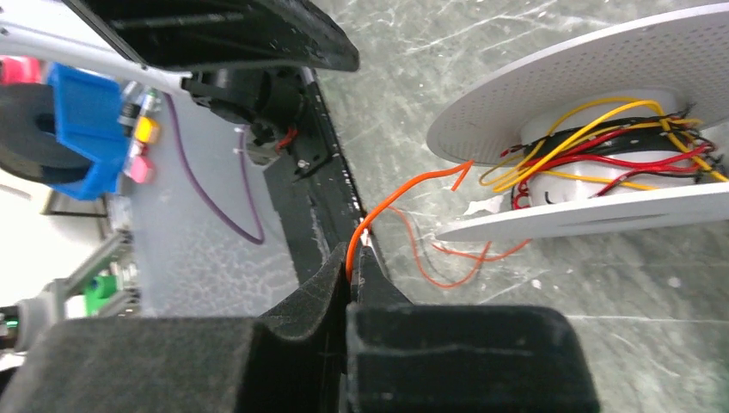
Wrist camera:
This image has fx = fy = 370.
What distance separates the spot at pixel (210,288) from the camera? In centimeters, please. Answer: About 56.6 centimeters.
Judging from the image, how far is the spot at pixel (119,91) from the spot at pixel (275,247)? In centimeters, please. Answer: Estimated: 58.9 centimeters.
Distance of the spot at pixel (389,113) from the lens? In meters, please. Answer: Its depth is about 0.427 meters.
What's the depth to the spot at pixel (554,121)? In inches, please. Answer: Its depth is about 7.9 inches.
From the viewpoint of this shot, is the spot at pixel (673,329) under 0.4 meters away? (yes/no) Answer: Yes
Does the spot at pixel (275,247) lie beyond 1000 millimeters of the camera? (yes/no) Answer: No
